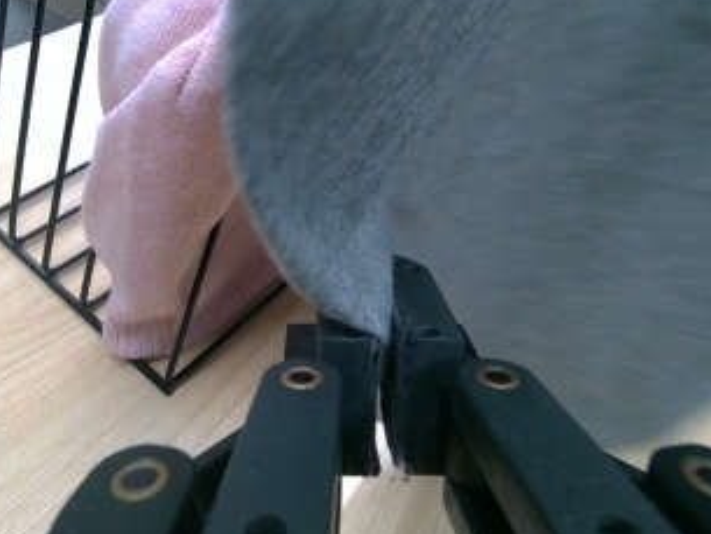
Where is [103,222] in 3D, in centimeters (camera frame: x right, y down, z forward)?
(-9.6, -1.7, 18.6)

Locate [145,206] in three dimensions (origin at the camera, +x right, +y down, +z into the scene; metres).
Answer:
(-0.071, -0.020, 0.165)

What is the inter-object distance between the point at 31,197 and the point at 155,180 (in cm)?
18.3

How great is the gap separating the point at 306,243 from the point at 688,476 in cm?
5.5

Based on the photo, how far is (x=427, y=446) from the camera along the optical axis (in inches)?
3.30

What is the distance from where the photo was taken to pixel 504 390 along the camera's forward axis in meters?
0.07

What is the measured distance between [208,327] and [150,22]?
0.464 ft

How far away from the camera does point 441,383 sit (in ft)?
0.27

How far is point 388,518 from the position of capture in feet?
0.68

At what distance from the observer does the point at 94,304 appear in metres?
0.24

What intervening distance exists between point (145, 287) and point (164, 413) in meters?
0.06

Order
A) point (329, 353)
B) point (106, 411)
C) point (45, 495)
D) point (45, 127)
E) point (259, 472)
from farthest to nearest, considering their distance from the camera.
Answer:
point (45, 127), point (106, 411), point (45, 495), point (329, 353), point (259, 472)

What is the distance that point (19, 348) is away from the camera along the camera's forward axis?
0.23m

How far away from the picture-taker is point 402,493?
213 millimetres

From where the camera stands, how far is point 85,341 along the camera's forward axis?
233 millimetres

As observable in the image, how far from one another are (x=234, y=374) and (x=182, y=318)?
0.04 meters

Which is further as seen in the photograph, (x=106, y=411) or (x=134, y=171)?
(x=106, y=411)

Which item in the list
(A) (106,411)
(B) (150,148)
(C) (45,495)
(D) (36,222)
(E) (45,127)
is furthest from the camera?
(E) (45,127)

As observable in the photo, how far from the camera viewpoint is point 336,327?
0.282 feet

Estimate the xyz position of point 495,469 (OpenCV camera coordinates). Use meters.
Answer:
(0.016, 0.024, 0.061)

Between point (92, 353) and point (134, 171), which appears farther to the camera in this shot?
point (92, 353)

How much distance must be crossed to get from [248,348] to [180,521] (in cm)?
19.7

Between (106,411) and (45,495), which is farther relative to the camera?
(106,411)
